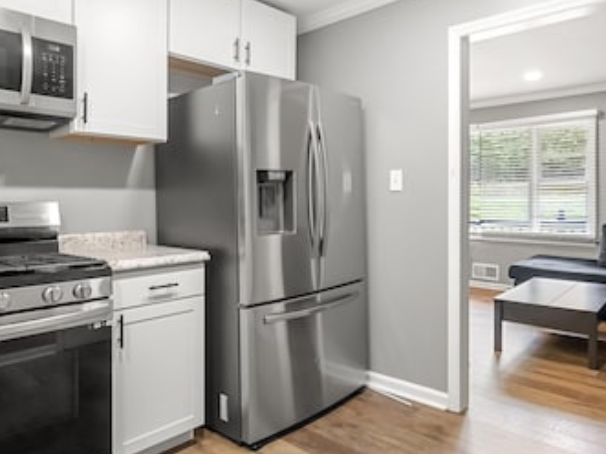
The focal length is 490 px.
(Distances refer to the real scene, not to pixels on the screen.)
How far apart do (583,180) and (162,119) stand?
17.4ft

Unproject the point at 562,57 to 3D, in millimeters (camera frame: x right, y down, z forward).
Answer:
(2495, -1627, 4457)

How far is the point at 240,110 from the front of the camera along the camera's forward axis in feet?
7.68

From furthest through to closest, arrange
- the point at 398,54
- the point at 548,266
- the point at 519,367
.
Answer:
1. the point at 548,266
2. the point at 519,367
3. the point at 398,54

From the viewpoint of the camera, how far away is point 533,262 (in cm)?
515

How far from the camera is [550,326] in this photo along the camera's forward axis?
357cm

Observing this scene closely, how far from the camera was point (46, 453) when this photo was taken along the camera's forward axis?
1877 mm

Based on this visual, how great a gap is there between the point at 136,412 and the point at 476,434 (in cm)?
169

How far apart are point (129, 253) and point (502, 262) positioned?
536cm

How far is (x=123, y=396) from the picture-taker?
86.3 inches

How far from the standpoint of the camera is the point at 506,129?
6393 mm

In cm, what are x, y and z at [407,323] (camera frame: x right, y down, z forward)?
(65, 58, 297)

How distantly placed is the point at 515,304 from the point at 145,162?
2.89 metres

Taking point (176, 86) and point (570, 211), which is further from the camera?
point (570, 211)

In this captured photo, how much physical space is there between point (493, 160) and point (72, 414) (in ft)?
19.8

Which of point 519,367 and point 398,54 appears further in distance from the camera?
point 519,367

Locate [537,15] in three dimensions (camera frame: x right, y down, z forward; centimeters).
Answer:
(118, -107, 234)

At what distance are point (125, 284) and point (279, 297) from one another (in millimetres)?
749

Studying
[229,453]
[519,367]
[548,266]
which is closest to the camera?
[229,453]

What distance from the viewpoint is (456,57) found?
8.72ft

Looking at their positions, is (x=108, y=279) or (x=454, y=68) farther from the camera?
(x=454, y=68)

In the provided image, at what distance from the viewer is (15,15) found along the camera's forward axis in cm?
202

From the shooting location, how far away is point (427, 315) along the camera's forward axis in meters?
2.87
